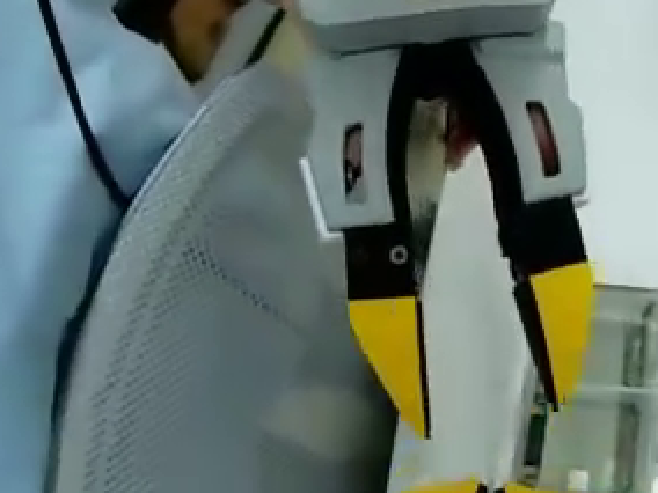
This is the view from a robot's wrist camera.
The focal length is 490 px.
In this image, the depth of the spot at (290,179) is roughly 275 millimeters.
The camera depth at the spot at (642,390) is 213 millimeters.
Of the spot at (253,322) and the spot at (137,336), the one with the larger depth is the spot at (253,322).
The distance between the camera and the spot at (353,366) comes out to 320 millimeters.
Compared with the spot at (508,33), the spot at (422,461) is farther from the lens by 116 millimeters.
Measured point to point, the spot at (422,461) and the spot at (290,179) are 174 millimeters apart.
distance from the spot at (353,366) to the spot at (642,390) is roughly 183 millimeters
